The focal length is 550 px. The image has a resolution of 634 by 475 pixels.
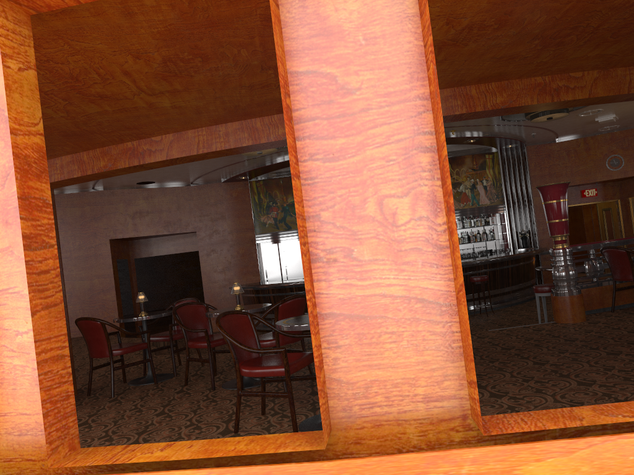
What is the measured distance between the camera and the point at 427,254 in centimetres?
163

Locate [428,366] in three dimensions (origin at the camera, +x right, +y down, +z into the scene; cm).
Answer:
(33, 36, 163)

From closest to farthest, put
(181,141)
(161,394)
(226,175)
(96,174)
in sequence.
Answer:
(181,141)
(96,174)
(161,394)
(226,175)

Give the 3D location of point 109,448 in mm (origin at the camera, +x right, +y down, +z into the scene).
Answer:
(-664, 650, 1755)

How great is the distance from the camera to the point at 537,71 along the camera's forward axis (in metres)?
3.91

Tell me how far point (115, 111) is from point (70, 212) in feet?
30.8

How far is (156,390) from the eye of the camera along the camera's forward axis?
5457 mm

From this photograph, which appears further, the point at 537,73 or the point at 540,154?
the point at 540,154

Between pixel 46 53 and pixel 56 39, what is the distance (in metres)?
0.18

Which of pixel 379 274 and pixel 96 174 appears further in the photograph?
pixel 96 174

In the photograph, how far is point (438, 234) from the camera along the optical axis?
5.36ft

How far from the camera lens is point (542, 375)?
4269 millimetres

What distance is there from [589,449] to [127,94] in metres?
3.03

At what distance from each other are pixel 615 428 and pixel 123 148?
4.04 metres

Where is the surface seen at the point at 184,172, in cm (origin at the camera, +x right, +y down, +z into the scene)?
(-281, -153, 1161)

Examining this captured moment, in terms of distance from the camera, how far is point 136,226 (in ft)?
41.2

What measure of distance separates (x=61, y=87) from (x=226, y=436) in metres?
2.41

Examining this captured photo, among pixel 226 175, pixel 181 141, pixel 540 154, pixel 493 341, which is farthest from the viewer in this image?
pixel 540 154

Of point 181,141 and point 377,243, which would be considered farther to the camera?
point 181,141

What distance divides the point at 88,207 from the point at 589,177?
11698 mm

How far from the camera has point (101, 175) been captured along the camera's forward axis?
187 inches

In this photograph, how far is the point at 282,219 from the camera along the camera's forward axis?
13.6 meters

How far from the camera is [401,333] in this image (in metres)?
1.64
